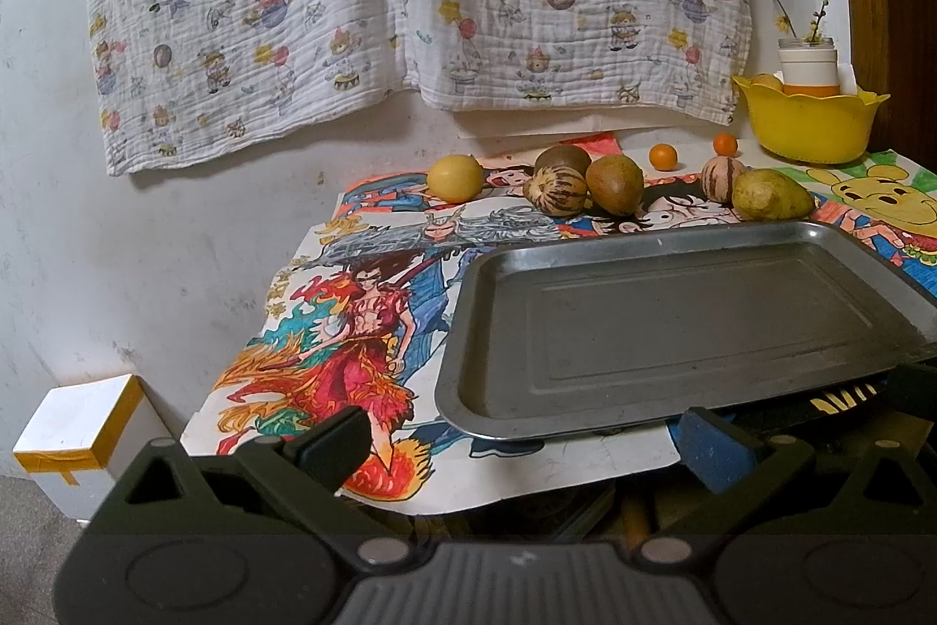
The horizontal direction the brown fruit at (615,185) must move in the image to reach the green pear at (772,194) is right.
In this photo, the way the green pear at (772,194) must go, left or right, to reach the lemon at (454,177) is left.
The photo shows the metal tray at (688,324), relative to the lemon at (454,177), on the right.
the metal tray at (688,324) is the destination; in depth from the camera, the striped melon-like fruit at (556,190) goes closer
